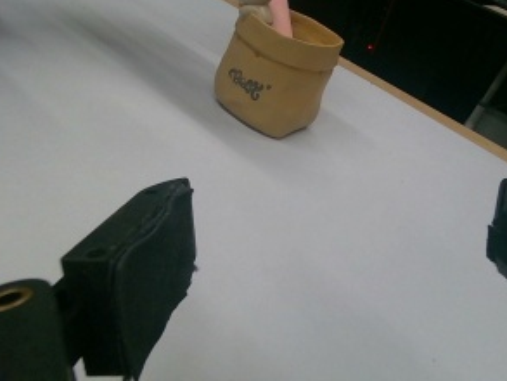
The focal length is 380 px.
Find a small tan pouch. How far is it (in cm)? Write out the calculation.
Position in the image: (274, 70)
Endpoints: (225, 50), (322, 90)
Size in the image = √((322 − 225)² + (90 − 50)²) = 105 px
Physical size ≈ 7.7 cm
Depth = focal length × physical size / size in the image = 380 × 7.7 / 105 = 27.9 cm
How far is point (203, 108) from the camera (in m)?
0.292
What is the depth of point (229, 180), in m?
0.232
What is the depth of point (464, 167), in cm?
35.7
